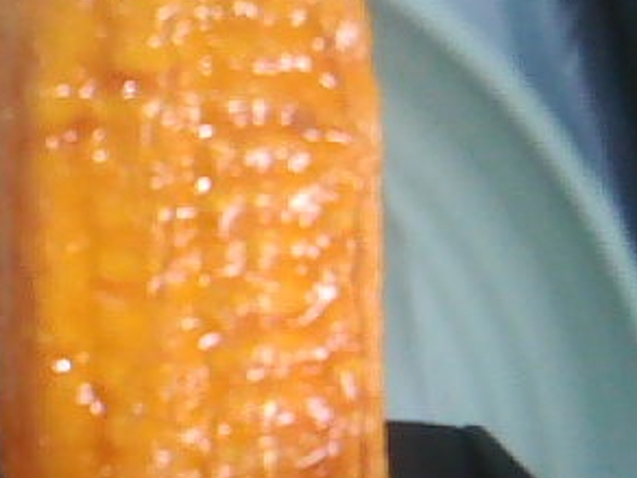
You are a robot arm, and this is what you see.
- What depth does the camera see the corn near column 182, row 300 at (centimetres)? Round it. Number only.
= 8
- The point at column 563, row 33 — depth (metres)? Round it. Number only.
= 0.17
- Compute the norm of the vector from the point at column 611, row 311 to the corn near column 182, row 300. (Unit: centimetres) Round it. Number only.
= 10
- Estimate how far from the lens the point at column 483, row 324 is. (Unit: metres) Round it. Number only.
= 0.18
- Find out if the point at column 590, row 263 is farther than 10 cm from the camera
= yes
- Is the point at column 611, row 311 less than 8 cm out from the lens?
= no
